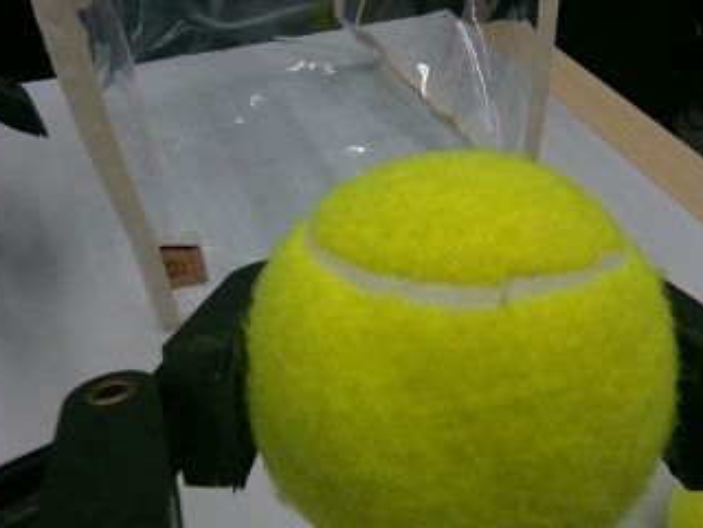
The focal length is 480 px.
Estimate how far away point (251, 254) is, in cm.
29.2
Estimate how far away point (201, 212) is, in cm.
30.9
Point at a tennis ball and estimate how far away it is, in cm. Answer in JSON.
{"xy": [460, 335], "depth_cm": 5.4}
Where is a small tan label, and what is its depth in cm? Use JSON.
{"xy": [185, 265], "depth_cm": 22.7}
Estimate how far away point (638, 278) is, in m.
0.06
